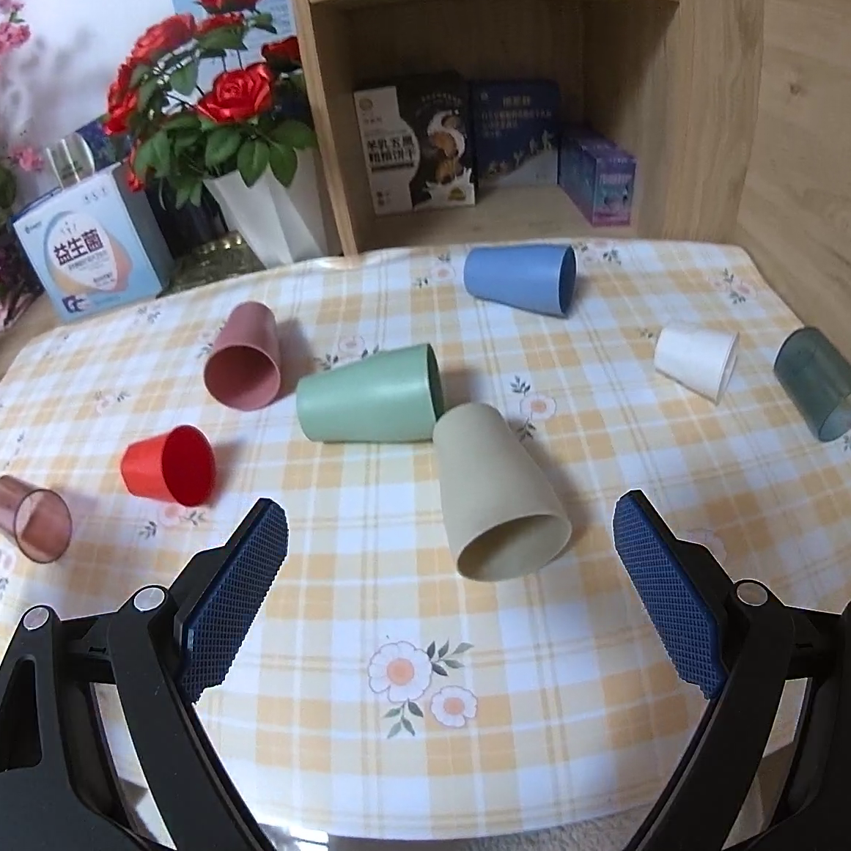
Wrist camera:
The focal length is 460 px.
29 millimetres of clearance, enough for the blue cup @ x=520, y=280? no
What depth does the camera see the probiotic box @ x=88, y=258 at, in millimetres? ~576 millimetres
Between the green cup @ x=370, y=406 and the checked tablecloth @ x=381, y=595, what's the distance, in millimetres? ~132 millimetres
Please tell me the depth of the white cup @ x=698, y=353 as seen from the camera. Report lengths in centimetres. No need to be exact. ~34 centimetres
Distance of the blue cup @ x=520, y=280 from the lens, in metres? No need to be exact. ~0.43 metres
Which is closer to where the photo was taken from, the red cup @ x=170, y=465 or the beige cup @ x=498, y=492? the beige cup
